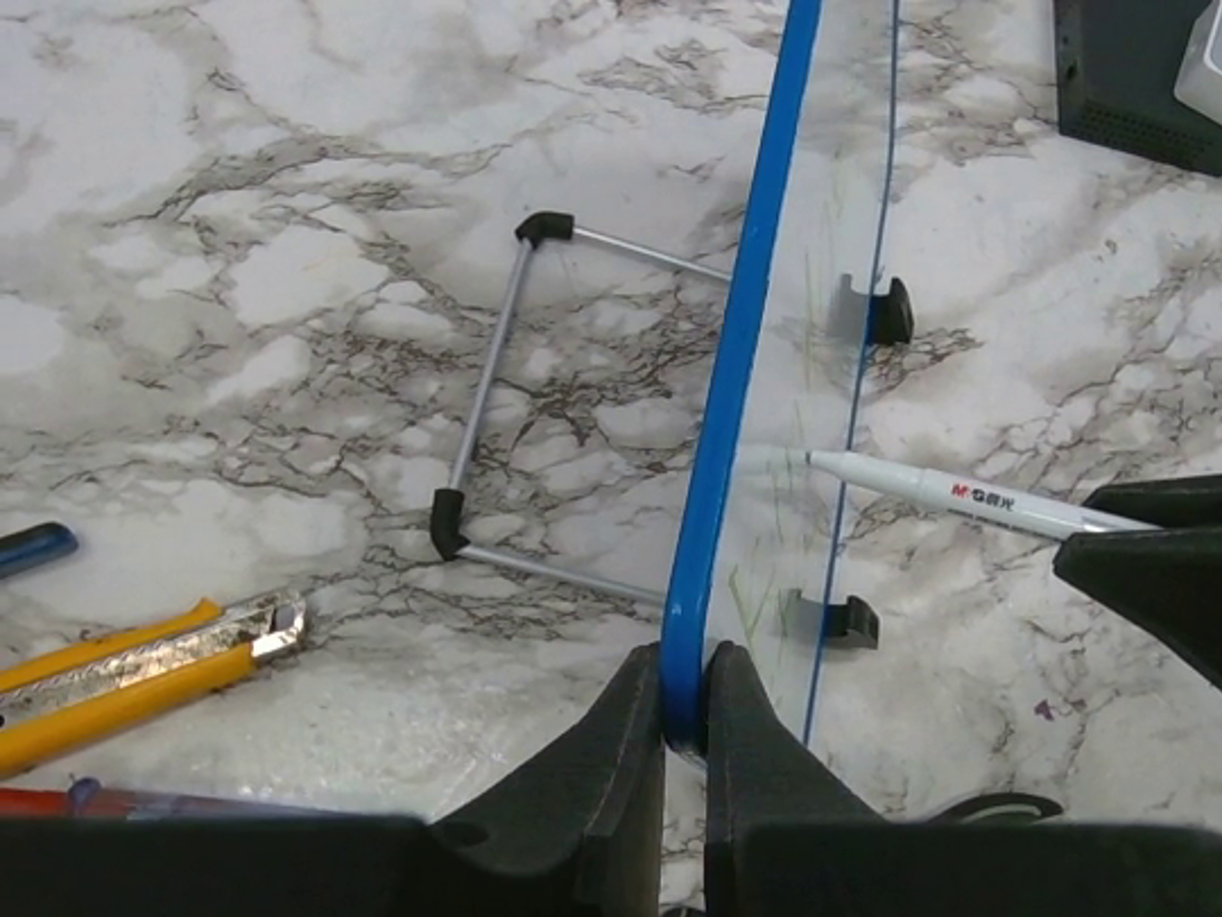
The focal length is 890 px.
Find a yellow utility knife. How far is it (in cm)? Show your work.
Position in the image: (69, 700)
Opposite edges: (129, 632), (162, 712)
Size in pixels = √((162 − 129)² + (712 − 632)²) = 87 px
True size ≈ 2.9 cm
Depth = focal length × true size / size in pixels = 890 × 2.9 / 87 = 29.7 cm
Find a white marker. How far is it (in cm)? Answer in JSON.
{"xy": [1019, 510], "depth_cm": 21.0}
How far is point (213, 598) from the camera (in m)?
0.31
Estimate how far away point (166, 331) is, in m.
0.33
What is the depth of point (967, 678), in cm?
36.5
